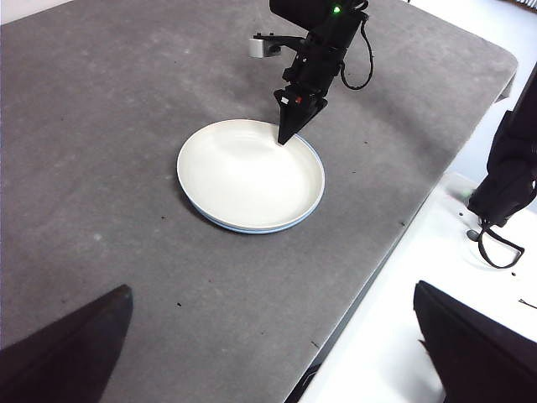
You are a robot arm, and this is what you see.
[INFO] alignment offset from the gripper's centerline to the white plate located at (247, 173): left by 4 centimeters, down by 8 centimeters
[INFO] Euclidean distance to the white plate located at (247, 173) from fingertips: 43 centimeters
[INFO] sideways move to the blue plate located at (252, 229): left by 3 centimeters
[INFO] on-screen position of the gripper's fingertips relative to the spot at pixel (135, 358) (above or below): above
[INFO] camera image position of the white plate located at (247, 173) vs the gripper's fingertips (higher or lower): higher
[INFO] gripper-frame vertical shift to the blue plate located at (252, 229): down by 13 centimeters
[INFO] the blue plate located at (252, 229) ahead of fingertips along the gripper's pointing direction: 34 centimeters
